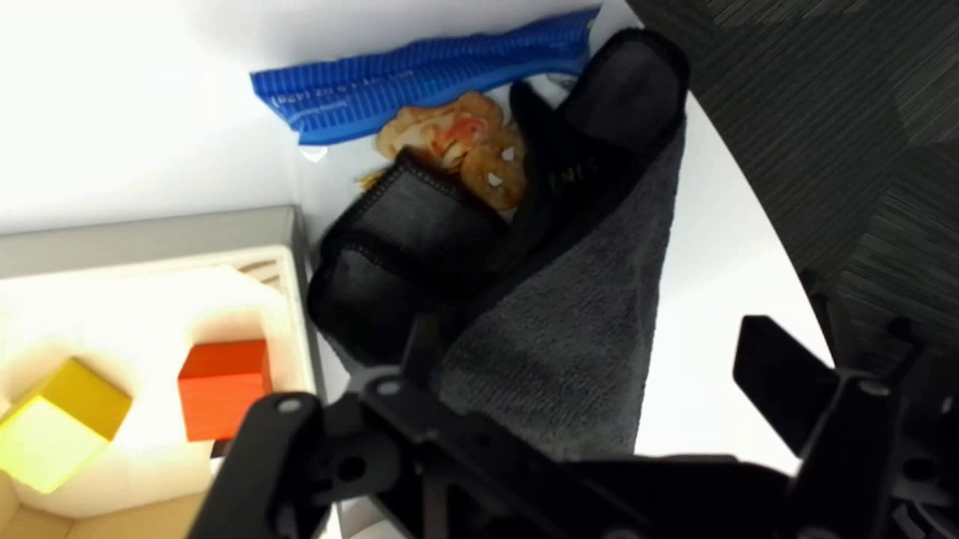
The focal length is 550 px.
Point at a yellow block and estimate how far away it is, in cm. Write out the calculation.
Pixel: (61, 421)
Edge pixels: (28, 392), (88, 459)
Apparent size = √((88 - 28)² + (459 - 392)²) = 90 px
Real size ≈ 3.1 cm
Depth = focal length · real size / apparent size = 550 · 3.1 / 90 = 18.9 cm
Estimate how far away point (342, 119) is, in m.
0.199
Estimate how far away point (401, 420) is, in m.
0.104
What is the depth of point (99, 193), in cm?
20.5
